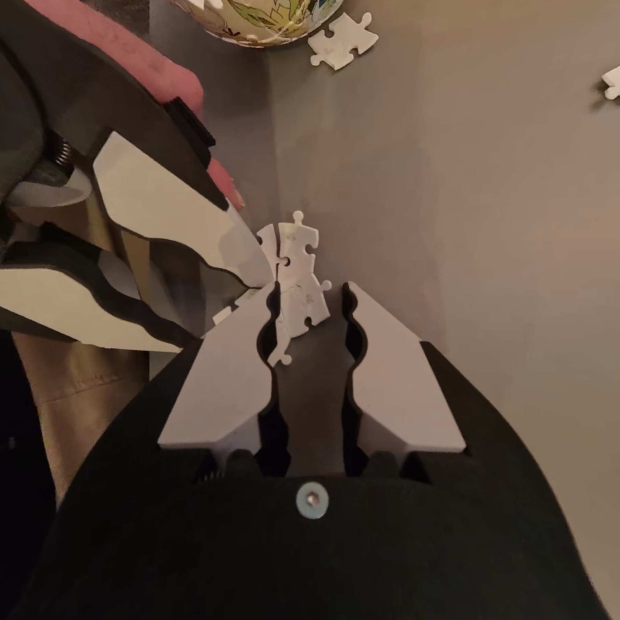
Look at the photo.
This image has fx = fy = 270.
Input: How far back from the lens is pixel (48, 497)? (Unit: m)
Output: 0.184
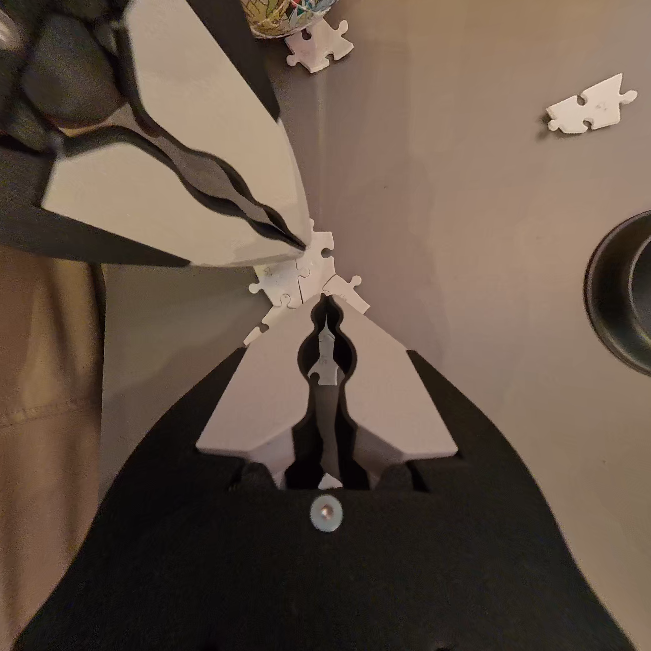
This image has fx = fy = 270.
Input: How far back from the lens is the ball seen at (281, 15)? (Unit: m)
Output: 0.127
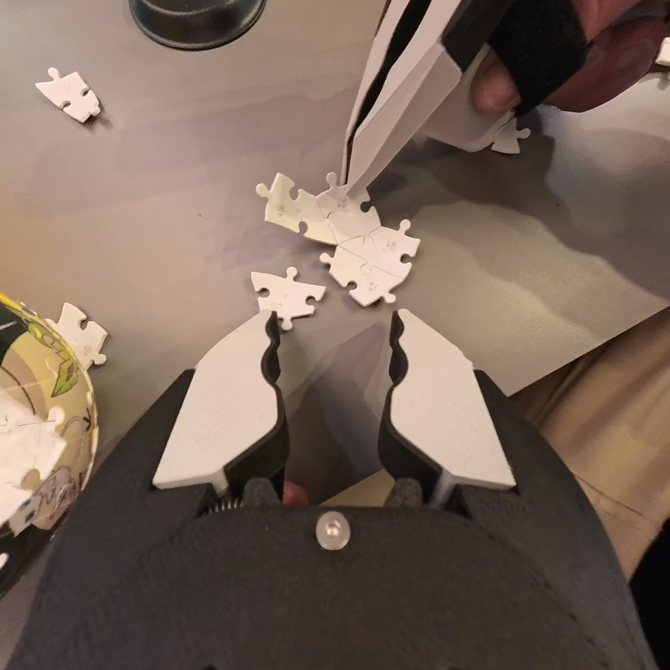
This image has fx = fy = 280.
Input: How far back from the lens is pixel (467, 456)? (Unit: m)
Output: 0.065
